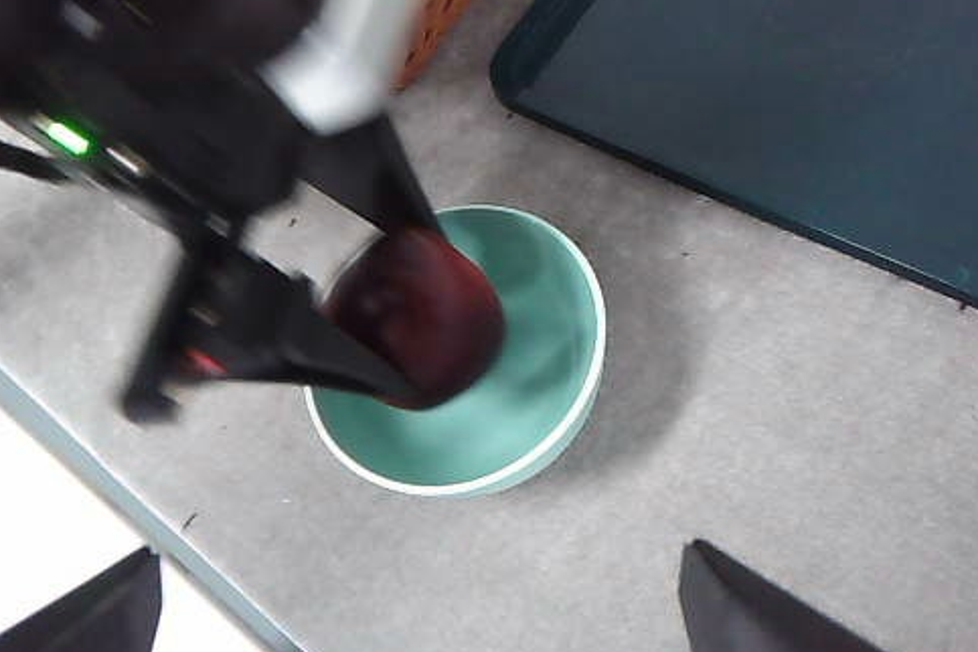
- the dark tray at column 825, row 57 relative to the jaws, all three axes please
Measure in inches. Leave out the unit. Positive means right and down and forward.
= [6.8, -1.9, 12.2]
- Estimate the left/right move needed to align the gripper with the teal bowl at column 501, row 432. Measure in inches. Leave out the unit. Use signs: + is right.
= 1.3
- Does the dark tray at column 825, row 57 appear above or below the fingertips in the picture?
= above
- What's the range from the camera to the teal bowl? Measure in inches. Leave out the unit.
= 14.5
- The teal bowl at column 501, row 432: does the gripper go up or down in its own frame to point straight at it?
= down
